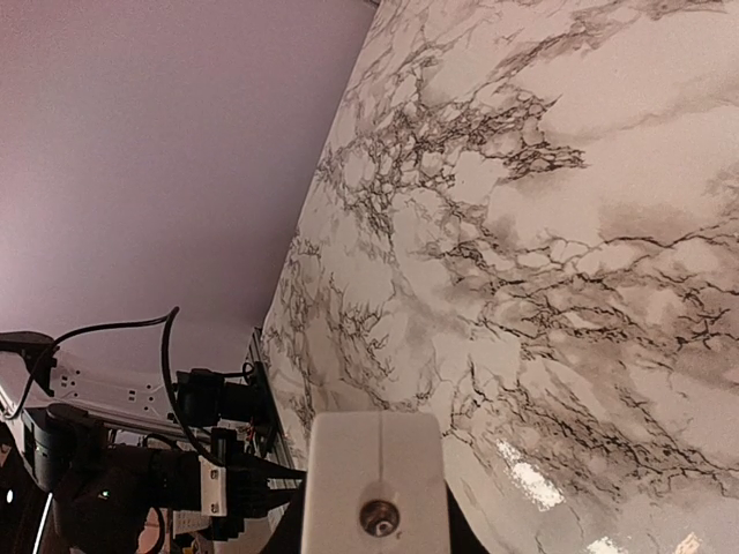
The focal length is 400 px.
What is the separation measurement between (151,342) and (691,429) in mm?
849

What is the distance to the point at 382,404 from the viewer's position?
1.019 ft

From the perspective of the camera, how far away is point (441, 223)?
301mm

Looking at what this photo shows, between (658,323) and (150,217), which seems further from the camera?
(150,217)

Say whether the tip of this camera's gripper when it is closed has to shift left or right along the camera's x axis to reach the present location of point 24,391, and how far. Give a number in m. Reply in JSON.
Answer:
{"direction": "left", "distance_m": 0.352}

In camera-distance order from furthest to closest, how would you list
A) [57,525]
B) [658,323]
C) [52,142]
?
[52,142] → [57,525] → [658,323]

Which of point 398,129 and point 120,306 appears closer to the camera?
point 398,129

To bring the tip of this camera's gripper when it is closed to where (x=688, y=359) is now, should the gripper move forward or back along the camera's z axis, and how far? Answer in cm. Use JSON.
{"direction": "forward", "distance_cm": 2.3}

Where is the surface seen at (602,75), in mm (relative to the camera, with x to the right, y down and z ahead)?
(139, -115, 181)

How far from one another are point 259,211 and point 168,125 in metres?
0.238

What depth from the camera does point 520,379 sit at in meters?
0.196

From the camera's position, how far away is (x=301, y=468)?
421mm

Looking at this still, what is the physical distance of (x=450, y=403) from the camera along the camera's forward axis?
24.0cm

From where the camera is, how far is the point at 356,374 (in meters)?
0.363

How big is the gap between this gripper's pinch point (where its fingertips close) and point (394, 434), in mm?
34

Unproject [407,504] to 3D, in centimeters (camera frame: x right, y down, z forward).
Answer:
(0.8, 3.8, 5.7)

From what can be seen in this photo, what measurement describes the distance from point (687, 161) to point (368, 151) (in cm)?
38.1

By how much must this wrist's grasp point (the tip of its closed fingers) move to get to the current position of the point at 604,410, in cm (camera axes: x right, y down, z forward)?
(10.6, 0.9, 5.2)

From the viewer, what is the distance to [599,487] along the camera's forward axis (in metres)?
0.135

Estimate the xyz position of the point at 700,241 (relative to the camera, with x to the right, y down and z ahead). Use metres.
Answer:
(0.140, -0.013, 0.122)

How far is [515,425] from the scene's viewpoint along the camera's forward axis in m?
0.190

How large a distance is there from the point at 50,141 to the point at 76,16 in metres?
0.240

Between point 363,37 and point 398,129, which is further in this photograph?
point 363,37

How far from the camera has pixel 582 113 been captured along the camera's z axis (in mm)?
192

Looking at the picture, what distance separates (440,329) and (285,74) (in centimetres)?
60.3

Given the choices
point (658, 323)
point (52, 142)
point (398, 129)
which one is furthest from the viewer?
point (52, 142)

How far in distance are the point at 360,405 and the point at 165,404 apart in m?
0.338
